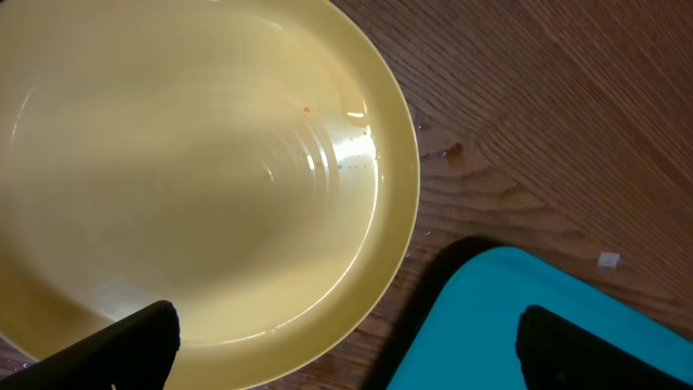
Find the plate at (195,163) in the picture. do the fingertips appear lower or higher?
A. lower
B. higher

A.

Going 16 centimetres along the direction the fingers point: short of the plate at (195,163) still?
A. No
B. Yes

A.

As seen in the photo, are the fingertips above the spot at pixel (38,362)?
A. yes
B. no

A.

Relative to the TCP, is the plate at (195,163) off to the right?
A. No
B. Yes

A.

